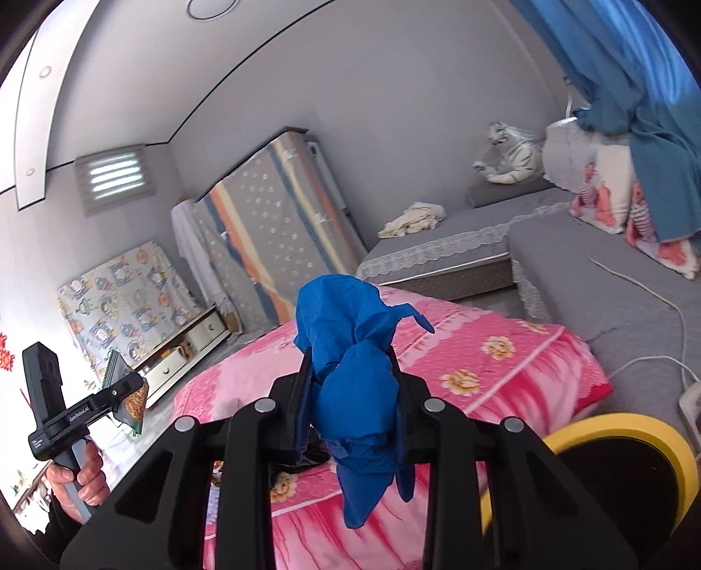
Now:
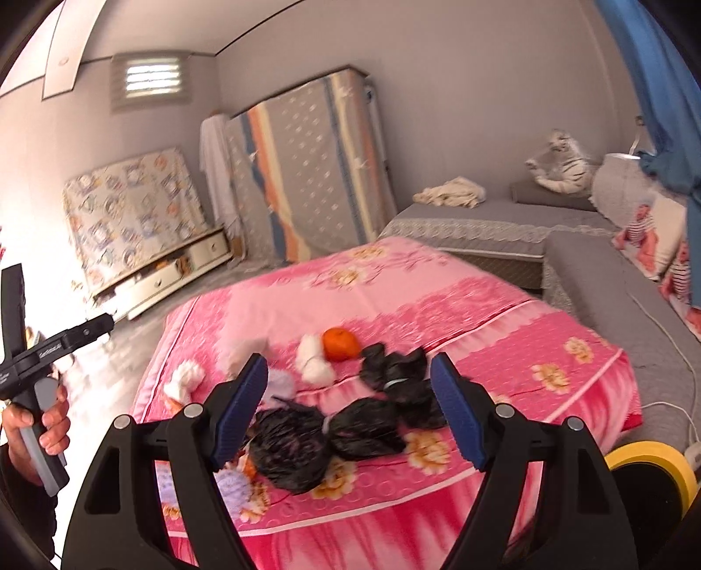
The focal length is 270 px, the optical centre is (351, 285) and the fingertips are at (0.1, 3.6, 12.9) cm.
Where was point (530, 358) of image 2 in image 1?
[443, 368]
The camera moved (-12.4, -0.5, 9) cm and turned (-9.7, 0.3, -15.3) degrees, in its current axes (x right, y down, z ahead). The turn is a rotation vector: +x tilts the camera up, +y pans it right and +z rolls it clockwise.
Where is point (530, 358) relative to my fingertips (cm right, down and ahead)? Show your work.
Match in image 1: (443, 368)
Lens distortion: too large to triangulate
Depth ~ 26.9 cm
Right of the camera ~ 22.0 cm
Down from the camera ~ 9.0 cm
From the fingertips = (right, down, depth) - fingertips = (22.0, 9.0, 26.9) - (0.1, 3.6, 12.9) = (21.9, 5.4, 14.0) cm
Between the fingers? no
